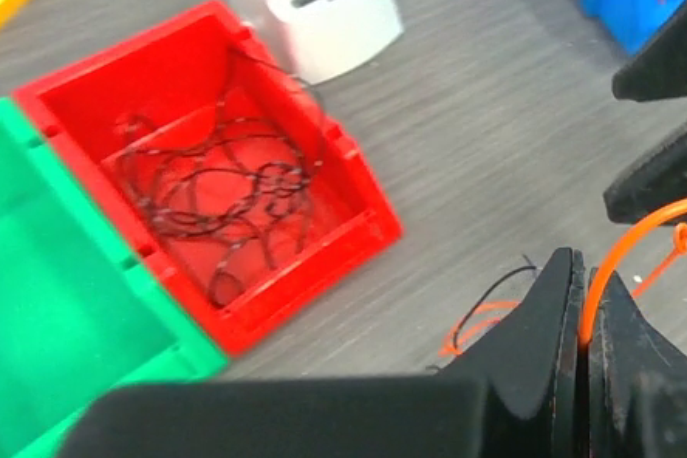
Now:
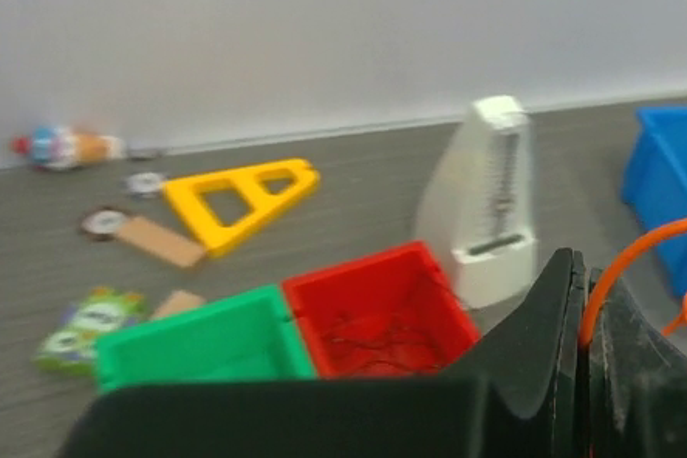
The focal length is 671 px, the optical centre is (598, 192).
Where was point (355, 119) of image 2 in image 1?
out of view
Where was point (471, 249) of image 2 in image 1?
[294, 1]
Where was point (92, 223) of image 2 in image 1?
out of view
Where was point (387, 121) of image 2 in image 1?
out of view
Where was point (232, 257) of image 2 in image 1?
out of view
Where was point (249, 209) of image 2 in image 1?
out of view
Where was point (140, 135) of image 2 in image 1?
out of view
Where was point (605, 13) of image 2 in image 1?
out of view
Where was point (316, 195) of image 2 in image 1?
out of view
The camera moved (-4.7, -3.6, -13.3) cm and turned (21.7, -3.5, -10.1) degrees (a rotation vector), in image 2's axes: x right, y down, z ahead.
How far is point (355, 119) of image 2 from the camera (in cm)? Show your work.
Same point in image 1: out of view, so can't triangulate
Estimated depth: about 77.0 cm
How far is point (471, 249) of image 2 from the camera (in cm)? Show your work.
Same point in image 1: (294, 1)
Lens distortion: small
Corrected for the turn = (294, 1) rotated by (-21.7, 3.5, 10.1) degrees = (368, 217)
Parallax in x = 368 - 471 = -103 px
Pixels from centre = 368 - 598 = -230 px
Depth = (focal length * move right - pixels from centre * move ahead) / parallax = (671 * (-4.7) - (-230) * (-13.3)) / (-103) = (-3153.7 - 3059) / (-103) = -6212.7 / (-103) = 60.3 cm
